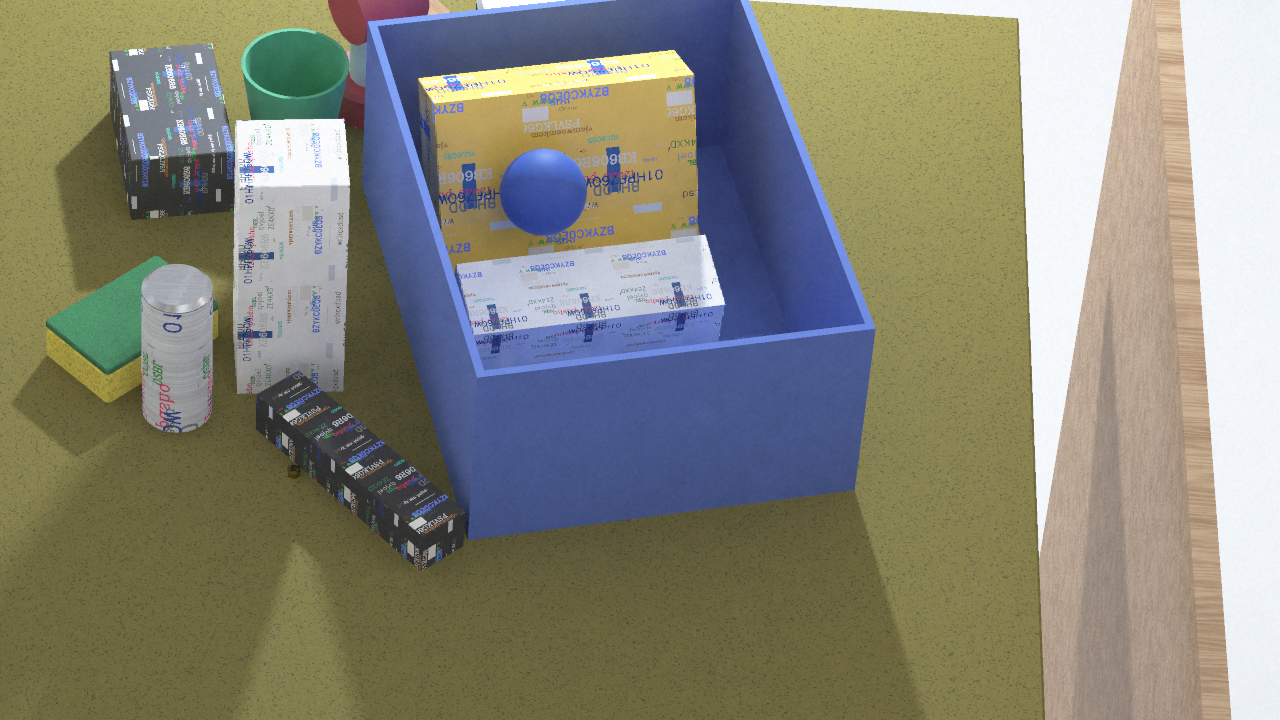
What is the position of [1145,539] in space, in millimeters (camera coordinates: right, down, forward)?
(391, 139, 4077)

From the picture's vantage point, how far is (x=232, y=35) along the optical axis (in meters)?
4.33

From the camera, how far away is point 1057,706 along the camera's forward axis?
463.3cm

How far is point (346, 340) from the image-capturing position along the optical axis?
4076 millimetres

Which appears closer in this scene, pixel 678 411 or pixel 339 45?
pixel 678 411

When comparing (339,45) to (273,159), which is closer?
(273,159)

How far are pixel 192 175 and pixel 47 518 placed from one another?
352mm

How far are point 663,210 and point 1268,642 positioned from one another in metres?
1.05

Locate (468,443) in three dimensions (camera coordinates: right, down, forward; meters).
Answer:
(-0.126, 0.061, 3.880)

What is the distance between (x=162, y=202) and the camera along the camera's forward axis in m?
4.15

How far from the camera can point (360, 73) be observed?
422.9 cm

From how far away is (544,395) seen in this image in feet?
12.61

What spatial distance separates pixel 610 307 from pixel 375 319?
0.20m

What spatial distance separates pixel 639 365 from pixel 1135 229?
0.60 meters

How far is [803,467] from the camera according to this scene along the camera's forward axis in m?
3.96

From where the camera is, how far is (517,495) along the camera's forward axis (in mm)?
3910
